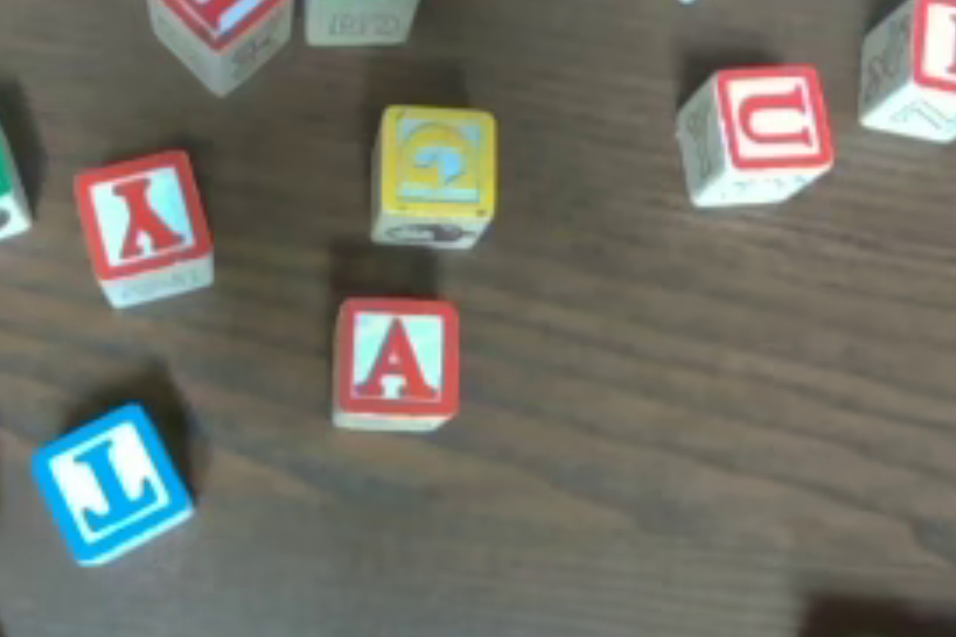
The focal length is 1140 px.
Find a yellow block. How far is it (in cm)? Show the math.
Position in the image: (439, 141)
Endpoints: (379, 162), (495, 162)
Size in the image = 495 - 379 = 116 px
True size ≈ 3.1 cm
Distance = focal length * true size / size in the image = 1140 * 3.1 / 116 = 30.5 cm
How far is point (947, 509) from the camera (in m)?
0.320
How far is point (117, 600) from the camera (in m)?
0.300
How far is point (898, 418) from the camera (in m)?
0.325
